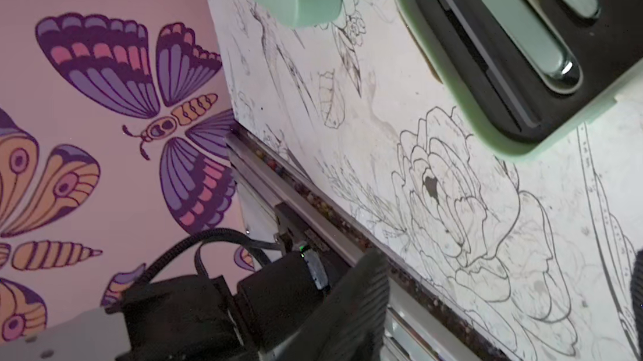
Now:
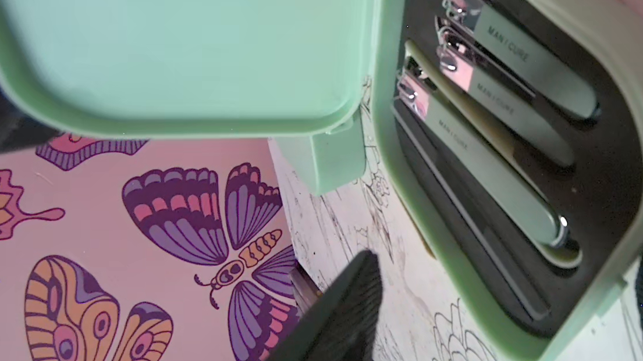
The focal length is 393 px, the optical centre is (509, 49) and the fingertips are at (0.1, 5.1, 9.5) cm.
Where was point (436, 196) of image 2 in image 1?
[442, 31]
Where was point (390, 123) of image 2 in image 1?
out of view
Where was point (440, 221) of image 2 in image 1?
[443, 52]
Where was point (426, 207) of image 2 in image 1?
[431, 39]
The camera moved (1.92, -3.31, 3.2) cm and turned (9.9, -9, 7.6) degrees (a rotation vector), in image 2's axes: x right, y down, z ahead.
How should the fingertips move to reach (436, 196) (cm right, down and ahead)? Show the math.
Match in image 1: (442, 31)
Lens distortion: small, but non-square pixels can throw off triangulation
Depth ≈ 13.8 cm
Right of the camera ≈ -2.6 cm
Down from the camera ≈ 4.8 cm
Offset = (right, down, depth) - fingertips = (-2.6, 4.8, 13.8) - (0.1, 5.1, 9.5) = (-2.7, -0.3, 4.3) cm
Between the fingers? no
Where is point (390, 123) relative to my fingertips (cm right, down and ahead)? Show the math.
Match in image 1: out of view, so can't triangulate
Depth ≈ 14.8 cm
Right of the camera ≈ -4.5 cm
Down from the camera ≈ 2.6 cm
Offset = (right, down, depth) - fingertips = (-4.5, 2.6, 14.8) - (0.1, 5.1, 9.5) = (-4.6, -2.5, 5.3) cm
Between the fingers? no
